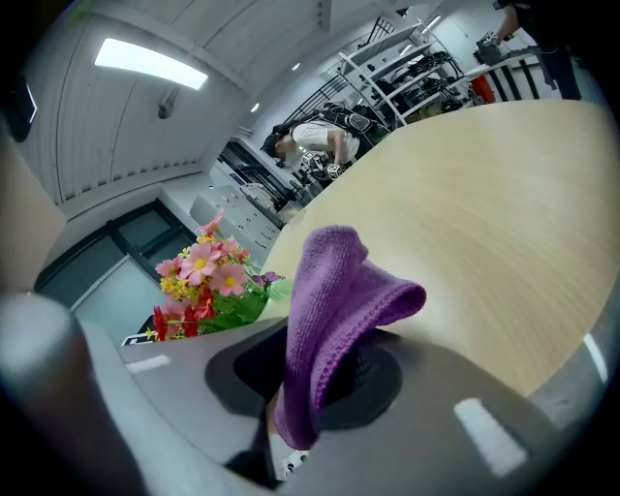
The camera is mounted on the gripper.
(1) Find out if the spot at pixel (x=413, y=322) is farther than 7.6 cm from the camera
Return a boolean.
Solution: True
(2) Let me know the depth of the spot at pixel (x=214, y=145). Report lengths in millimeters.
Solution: 2432 mm
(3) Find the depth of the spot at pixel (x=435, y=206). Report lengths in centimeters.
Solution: 18.5 cm
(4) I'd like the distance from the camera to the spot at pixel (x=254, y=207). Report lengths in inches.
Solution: 107.1 in
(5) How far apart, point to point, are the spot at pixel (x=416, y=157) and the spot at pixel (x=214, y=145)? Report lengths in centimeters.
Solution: 360.0 cm
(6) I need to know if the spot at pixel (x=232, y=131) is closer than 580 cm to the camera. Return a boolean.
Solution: True
